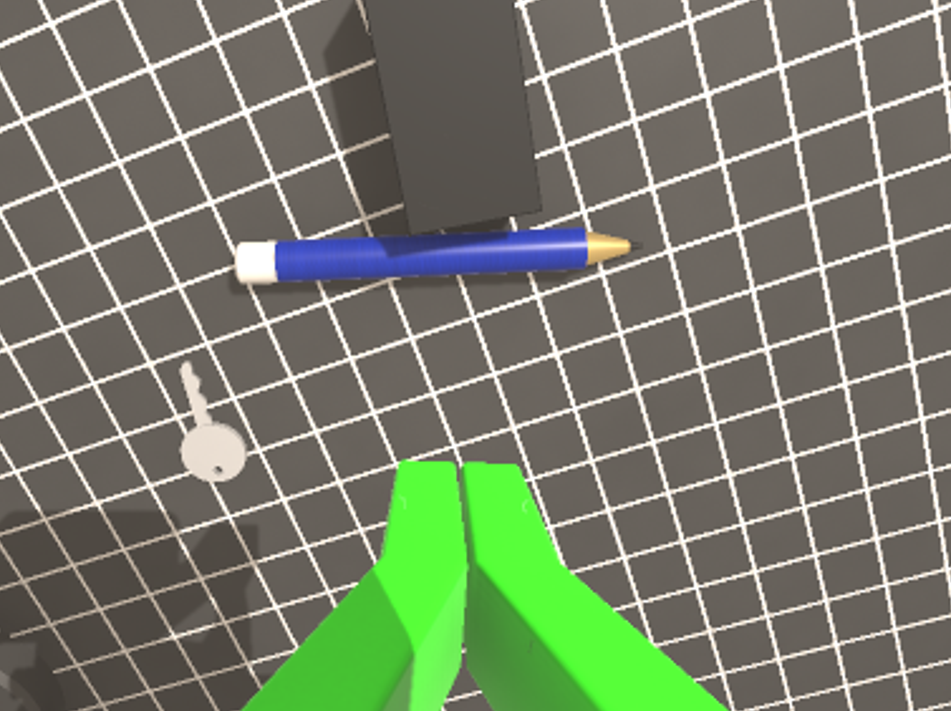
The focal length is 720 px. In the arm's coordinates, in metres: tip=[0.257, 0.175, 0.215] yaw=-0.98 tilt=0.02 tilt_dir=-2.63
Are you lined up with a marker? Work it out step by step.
Marker: at (425, 255)
Going straight down, the gripper lands at: (425, 240)
Gap right in the picture ≈ 0.000 m
Gap up in the picture ≈ -0.005 m
Picture right, in the arm's axes = (cos(yaw), sin(yaw)) = (cos(-0.98), sin(-0.98)) = (0.557, -0.830)
Picture up, in the arm's axes = (-sin(yaw), cos(yaw)) = (0.830, 0.557)
Move = gap right × picture right + gap up × picture up = 0.000 × (0.557, -0.830) + (-0.005) × (0.830, 0.557) = (-0.004, -0.003) m
Goal = tip + move = (0.257, 0.175) + (-0.004, -0.003) = (0.253, 0.172) m
Distance to move = √((-0.004)² + (-0.003)²) = 0.005 m
Lined up (within 0.02 m)? 0.005 < 0.02, so yes
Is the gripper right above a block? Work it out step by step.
Block: at (452, 89)
Going straight down, the gripper lands at: (425, 240)
Gap right in the picture ≈ 0.007 m
Gap up in the picture ≈ 0.055 m
Picture right, in the arm's axes = (cos(yaw), sin(yaw)) = (cos(-0.98), sin(-0.98)) = (0.557, -0.830)
Picture up, in the arm's axes = (-sin(yaw), cos(yaw)) = (0.830, 0.557)
Move = gap right × picture right + gap up × picture up = 0.007 × (0.557, -0.830) + 0.055 × (0.830, 0.557) = (0.050, 0.025) m
Goal = tip + move = (0.257, 0.175) + (0.050, 0.025) = (0.307, 0.200) m
Distance to move = √(0.050² + 0.025²) = 0.056 m
Lined up (within 0.02 m)? 0.056 ≥ 0.02, so no
